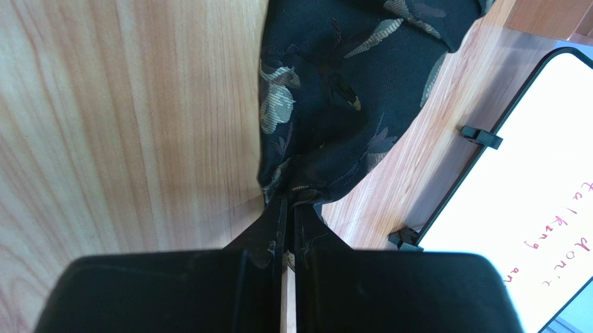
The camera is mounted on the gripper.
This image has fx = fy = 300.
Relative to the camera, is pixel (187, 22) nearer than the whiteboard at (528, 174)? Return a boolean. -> true
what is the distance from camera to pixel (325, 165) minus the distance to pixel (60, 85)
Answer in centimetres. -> The distance from the camera to pixel (325, 165) exceeds that to pixel (60, 85) by 5.7 centimetres.
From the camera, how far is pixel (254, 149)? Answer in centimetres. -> Relative to the camera, pixel (254, 149) sits at a depth of 13.1 centimetres.
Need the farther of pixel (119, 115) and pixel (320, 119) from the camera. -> Of pixel (119, 115) and pixel (320, 119), the one with the larger depth is pixel (320, 119).
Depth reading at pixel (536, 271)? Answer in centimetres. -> The distance from the camera to pixel (536, 271) is 39.1 centimetres.
